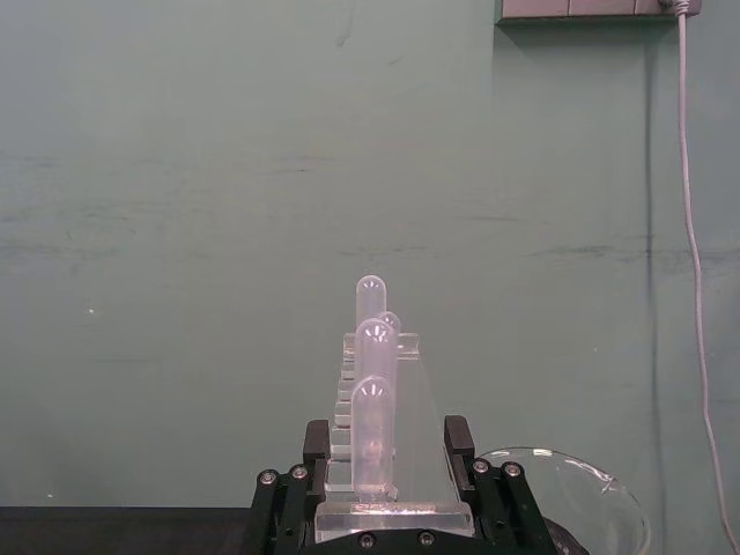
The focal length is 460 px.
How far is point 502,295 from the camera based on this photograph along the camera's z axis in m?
0.706

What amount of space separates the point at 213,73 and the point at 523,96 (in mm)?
436

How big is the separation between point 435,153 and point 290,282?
0.292 m

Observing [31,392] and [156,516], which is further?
[31,392]

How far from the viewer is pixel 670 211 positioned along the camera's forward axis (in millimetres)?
669

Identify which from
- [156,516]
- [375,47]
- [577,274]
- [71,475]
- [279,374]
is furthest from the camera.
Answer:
[71,475]

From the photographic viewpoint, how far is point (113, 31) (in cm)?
62.2

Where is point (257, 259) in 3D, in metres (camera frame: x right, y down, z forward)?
(-0.171, -0.030, 0.702)

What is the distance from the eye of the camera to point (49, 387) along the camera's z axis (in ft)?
2.511

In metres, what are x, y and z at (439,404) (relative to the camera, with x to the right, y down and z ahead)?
(0.121, 0.212, 0.768)

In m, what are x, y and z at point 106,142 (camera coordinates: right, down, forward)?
(-0.382, -0.199, 0.660)

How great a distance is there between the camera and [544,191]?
665mm

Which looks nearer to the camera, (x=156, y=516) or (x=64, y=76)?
(x=156, y=516)

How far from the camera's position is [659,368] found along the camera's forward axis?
738 millimetres

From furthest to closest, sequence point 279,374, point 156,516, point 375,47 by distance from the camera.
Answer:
point 279,374 → point 375,47 → point 156,516

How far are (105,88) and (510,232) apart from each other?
61.9 cm

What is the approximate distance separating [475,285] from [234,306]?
15.03 inches

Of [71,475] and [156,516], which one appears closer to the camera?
[156,516]

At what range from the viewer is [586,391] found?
0.754 metres

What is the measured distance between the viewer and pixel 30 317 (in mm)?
732

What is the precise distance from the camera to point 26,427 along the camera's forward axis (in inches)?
30.89

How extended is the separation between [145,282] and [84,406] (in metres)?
0.259

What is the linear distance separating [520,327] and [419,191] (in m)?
0.271
